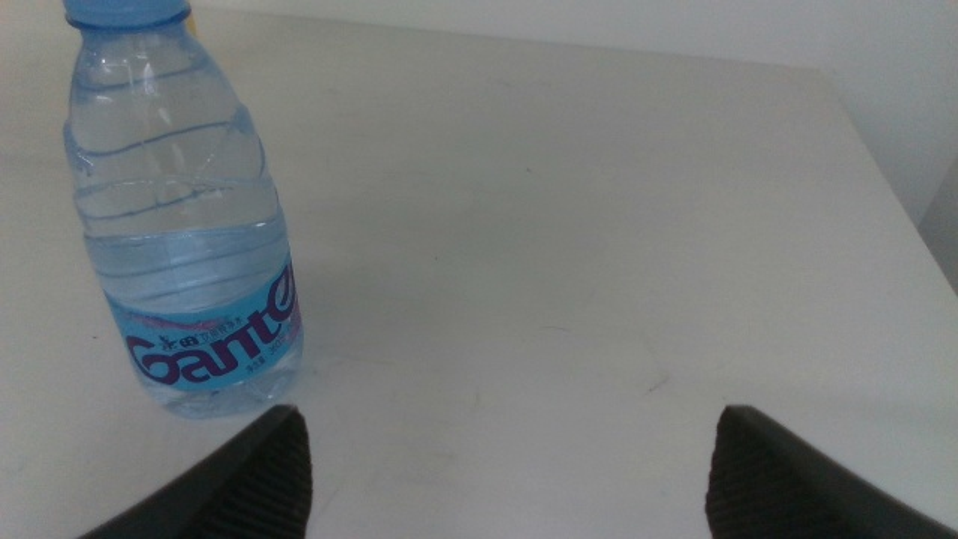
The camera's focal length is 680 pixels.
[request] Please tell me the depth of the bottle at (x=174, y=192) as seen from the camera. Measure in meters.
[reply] 0.205 meters
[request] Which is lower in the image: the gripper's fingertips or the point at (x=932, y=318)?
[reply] the gripper's fingertips
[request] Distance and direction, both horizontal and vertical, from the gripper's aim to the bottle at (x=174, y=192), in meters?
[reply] 0.099 meters to the left, then 0.022 meters up
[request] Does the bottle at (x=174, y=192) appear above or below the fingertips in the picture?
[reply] above
